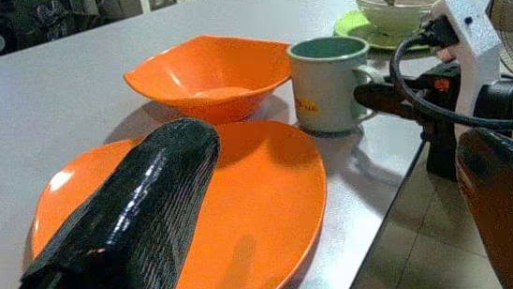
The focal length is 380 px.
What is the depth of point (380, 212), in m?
0.295
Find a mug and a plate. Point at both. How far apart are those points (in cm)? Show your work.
Mug: at (329, 66), depth ~ 34.7 cm
Plate: at (263, 207), depth ~ 29.4 cm
Gap across the image ~ 12.8 cm
Depth gap = 34.7 - 29.4 = 5.3 cm
Distance = sqrt(gap across the image**2 + depth gap**2) = sqrt(12.8**2 + 5.3**2) = 13.9 cm
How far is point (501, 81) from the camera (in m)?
0.262
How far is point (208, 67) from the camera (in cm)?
49.1
